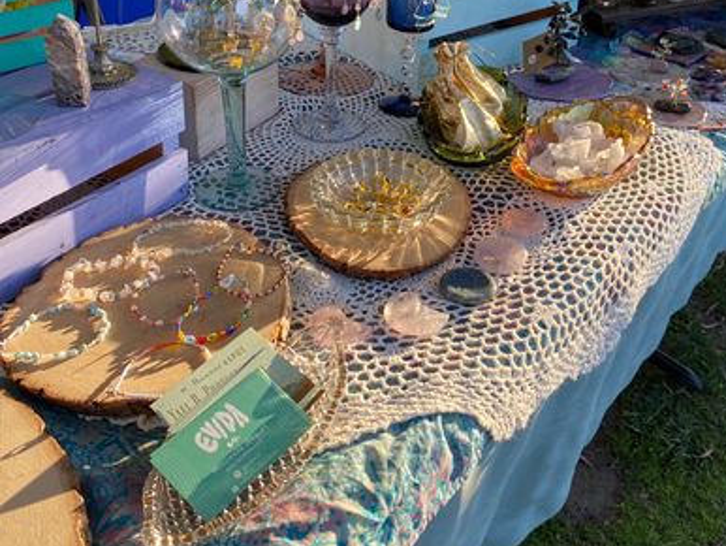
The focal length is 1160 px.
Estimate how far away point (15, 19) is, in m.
1.500
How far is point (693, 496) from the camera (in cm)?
217.3
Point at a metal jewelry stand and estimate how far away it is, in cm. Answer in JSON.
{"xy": [100, 51], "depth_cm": 148.6}
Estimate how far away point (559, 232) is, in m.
1.546
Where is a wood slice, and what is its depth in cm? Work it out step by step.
Location: (378, 245)
Opposite edges: (292, 226), (459, 241)
Span in the image = sqrt((459 - 292)^2 + (241 - 226)^2) = 168 px
True span ≈ 21.1 cm
Distance from the camera = focal length * true span / span in the image = 1160 * 21.1 / 168 = 145.7 cm
